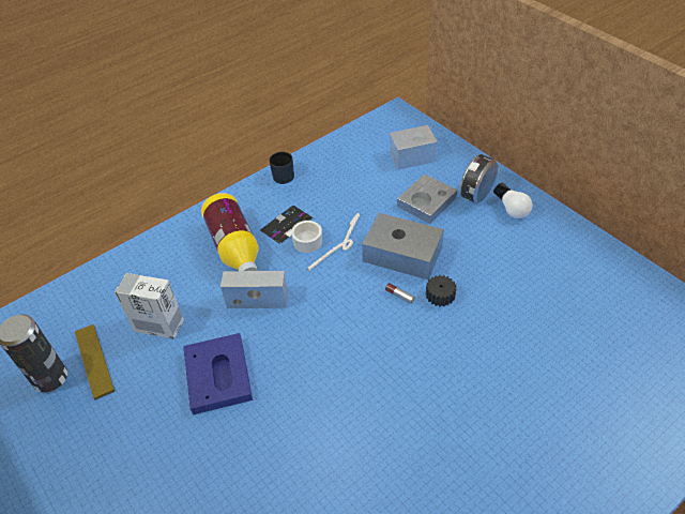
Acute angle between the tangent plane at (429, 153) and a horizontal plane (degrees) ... 90
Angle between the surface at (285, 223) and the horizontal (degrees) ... 0
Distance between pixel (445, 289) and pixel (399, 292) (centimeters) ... 7
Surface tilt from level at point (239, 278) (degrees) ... 0
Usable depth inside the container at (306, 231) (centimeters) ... 2
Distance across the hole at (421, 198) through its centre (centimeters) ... 4
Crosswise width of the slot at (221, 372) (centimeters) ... 3
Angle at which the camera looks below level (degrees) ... 48
